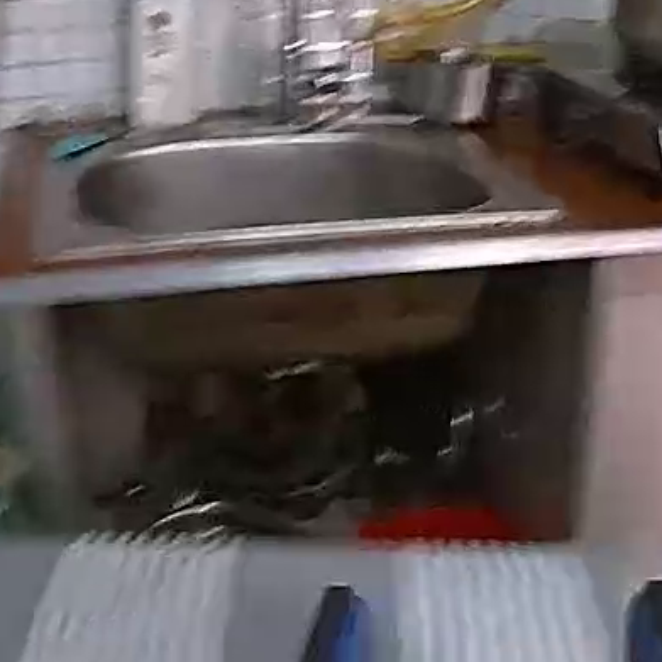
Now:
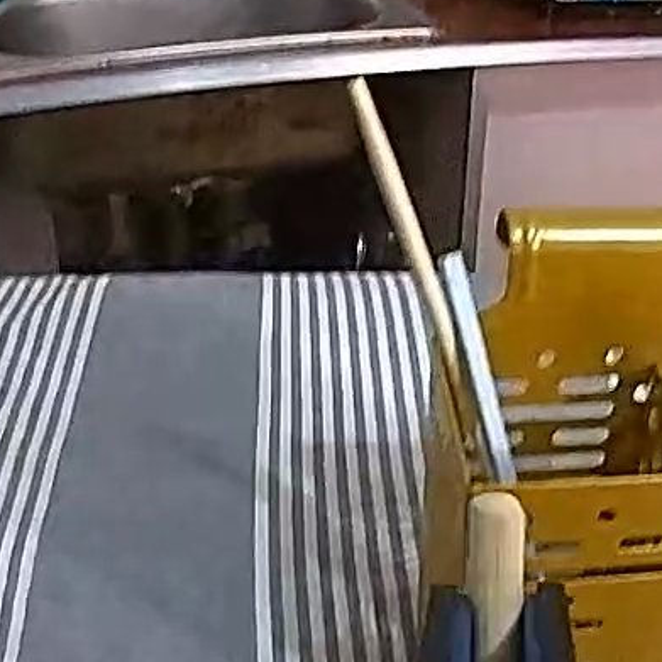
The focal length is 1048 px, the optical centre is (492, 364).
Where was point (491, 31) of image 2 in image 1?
[609, 212]
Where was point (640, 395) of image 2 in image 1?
out of view
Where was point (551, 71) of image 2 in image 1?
out of view
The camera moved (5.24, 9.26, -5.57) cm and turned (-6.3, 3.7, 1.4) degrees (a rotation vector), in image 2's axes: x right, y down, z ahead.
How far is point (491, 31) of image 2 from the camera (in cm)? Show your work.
Same point in image 1: (609, 212)
Lens distortion: too large to triangulate
Depth by eye ≈ 113.5 cm
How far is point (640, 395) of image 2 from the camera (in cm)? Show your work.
Same point in image 1: out of view, so can't triangulate
Depth by eye ≈ 34.9 cm
